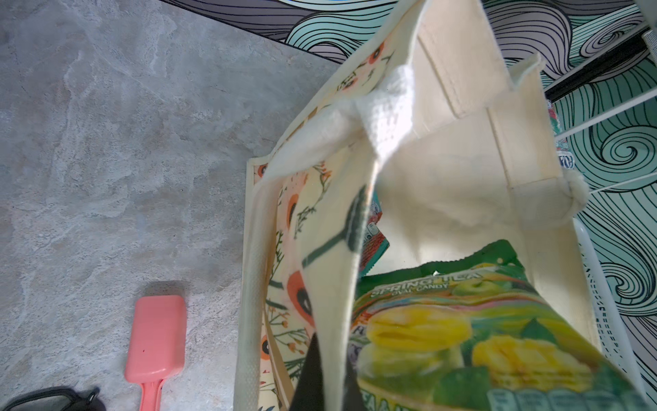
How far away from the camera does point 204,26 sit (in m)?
0.397

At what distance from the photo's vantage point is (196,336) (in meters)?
0.271

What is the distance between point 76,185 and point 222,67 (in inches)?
10.20

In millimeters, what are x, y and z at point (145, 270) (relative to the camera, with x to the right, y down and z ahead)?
(-209, 64, 270)

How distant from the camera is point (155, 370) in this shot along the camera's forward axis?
22.7 cm

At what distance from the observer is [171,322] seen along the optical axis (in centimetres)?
24.4

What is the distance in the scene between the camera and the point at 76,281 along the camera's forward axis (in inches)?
9.61

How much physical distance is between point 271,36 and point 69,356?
545mm

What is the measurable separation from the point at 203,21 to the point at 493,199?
504mm

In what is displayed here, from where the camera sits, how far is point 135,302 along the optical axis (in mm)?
258

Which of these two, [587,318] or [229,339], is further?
[229,339]

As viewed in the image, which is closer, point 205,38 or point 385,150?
point 385,150

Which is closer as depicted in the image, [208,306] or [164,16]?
[208,306]

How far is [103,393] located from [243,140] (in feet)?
1.049

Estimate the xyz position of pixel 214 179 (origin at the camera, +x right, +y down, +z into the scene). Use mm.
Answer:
(-157, -43, 331)

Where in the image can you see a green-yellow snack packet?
[462, 320]

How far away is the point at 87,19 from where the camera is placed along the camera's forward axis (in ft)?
1.062

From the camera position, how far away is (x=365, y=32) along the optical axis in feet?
1.596
